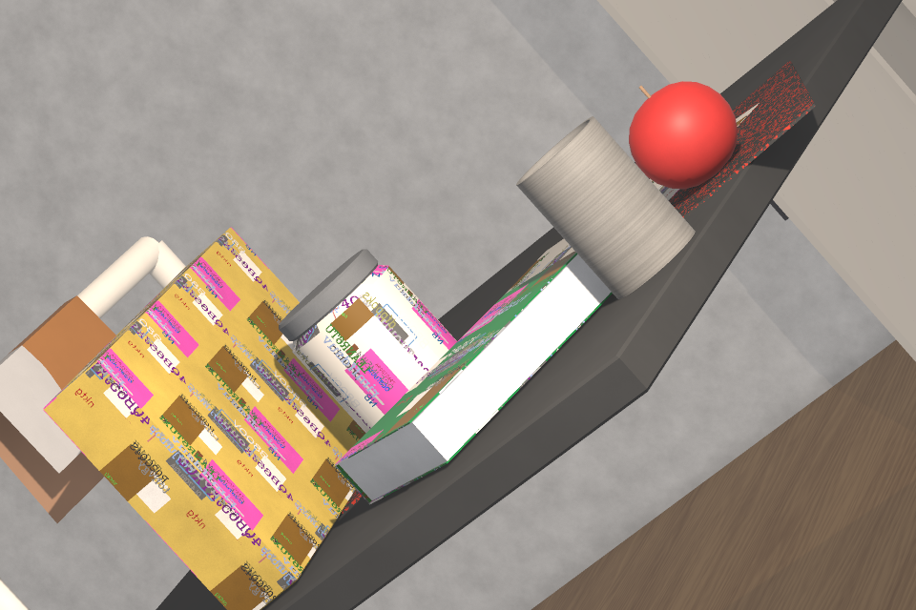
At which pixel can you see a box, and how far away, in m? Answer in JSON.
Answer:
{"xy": [217, 427], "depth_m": 1.947}

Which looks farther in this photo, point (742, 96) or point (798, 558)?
point (798, 558)

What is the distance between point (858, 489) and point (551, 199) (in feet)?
9.029

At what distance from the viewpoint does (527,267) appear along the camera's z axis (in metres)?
2.429

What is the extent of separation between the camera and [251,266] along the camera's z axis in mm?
2155

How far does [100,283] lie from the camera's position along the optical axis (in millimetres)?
2259

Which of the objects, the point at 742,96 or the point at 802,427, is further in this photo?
the point at 802,427

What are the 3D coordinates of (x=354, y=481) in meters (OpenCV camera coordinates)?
(-0.067, 0.115, 1.936)

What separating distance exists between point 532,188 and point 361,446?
0.665ft

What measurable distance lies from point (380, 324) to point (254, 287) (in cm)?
16.4

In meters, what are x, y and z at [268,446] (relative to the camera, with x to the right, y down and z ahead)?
(-0.127, 0.095, 1.987)

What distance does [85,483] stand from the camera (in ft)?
7.170

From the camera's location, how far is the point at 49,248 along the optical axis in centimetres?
560.0

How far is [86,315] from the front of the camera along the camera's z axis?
2225 mm

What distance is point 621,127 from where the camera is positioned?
5188 mm

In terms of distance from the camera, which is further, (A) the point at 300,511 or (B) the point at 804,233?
(B) the point at 804,233

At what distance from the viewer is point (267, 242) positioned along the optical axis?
215.18 inches

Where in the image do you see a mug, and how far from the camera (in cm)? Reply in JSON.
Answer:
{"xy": [606, 208], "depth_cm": 185.2}

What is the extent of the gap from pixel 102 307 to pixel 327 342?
0.303 meters
